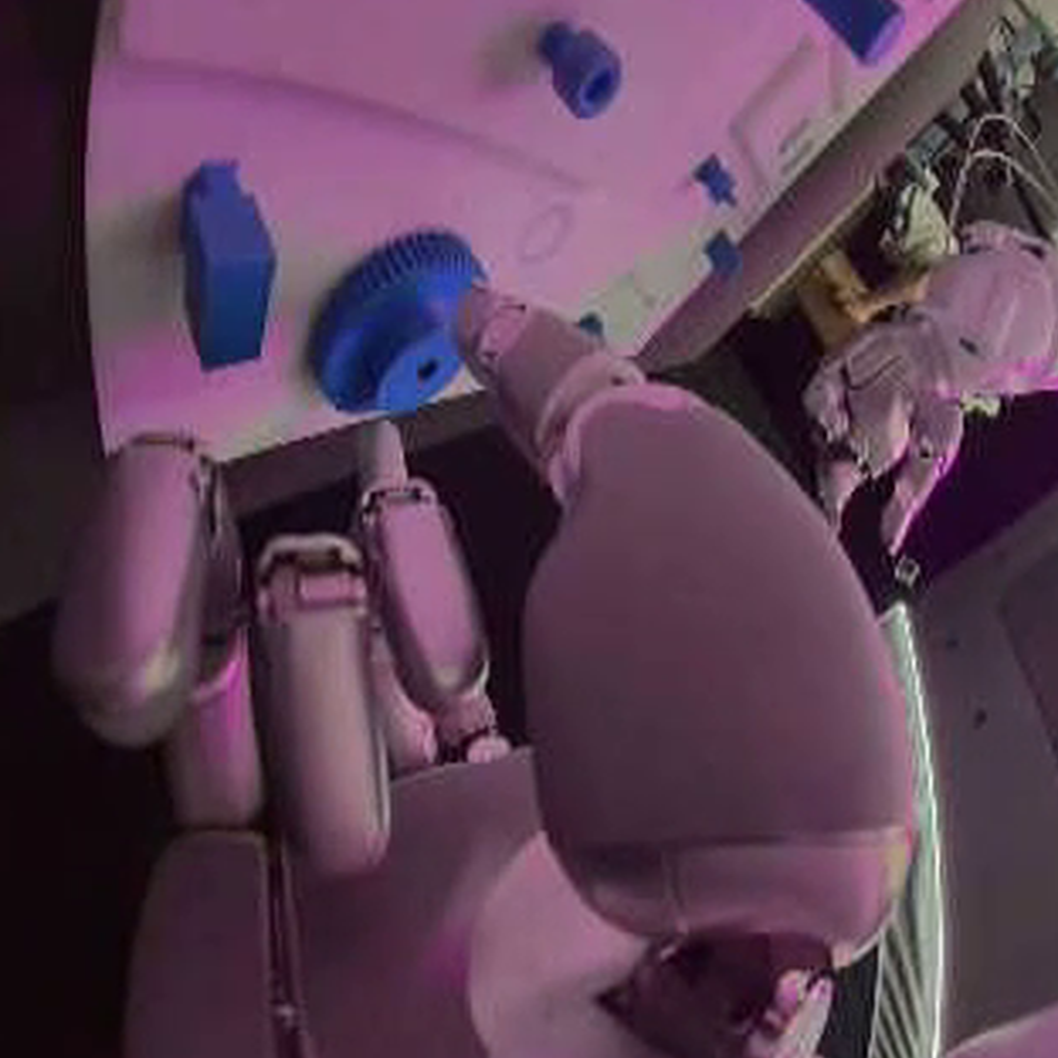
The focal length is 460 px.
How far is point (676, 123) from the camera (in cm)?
14.6
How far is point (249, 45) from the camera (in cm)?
4.8
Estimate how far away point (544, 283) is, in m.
0.20
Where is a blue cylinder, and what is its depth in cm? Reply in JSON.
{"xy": [584, 69], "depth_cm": 7.6}
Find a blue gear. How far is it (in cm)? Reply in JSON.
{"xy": [381, 340], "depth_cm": 12.6}
